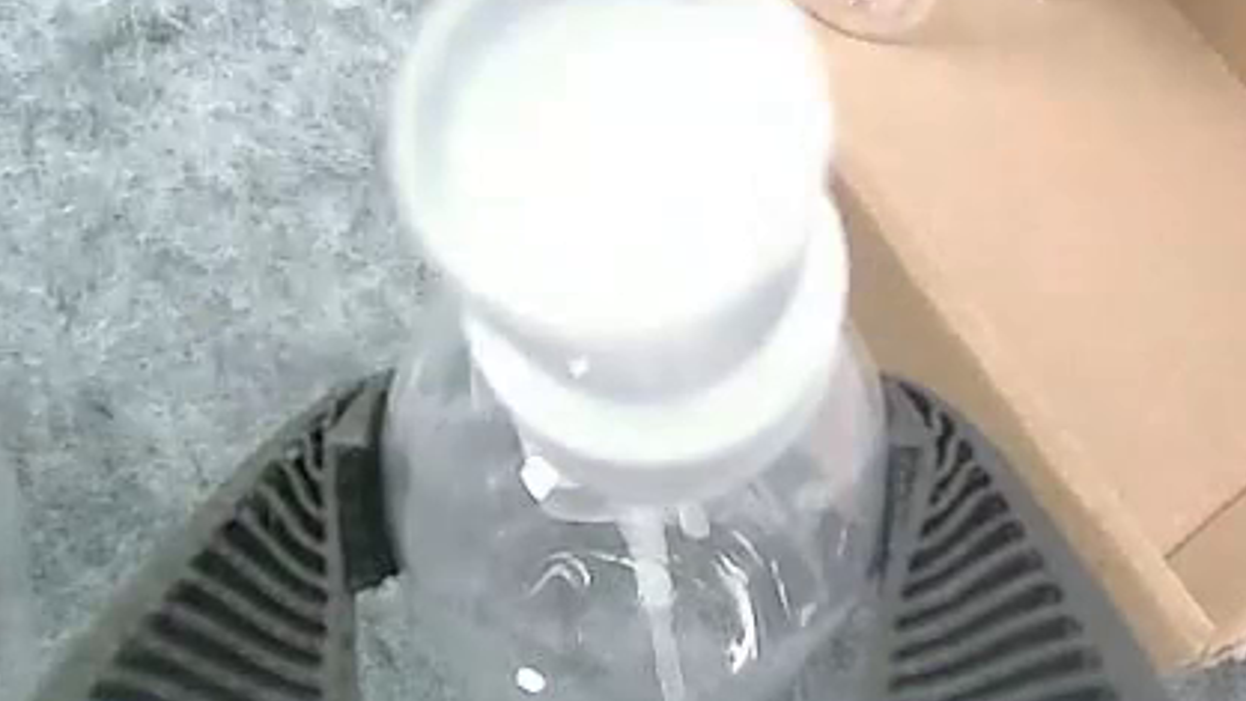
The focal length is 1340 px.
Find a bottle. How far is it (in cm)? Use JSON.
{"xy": [606, 252], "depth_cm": 6.9}
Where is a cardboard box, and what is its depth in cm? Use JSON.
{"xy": [1229, 222], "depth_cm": 26.1}
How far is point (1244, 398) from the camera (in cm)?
24.1
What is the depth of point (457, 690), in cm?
17.8
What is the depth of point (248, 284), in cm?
19.5
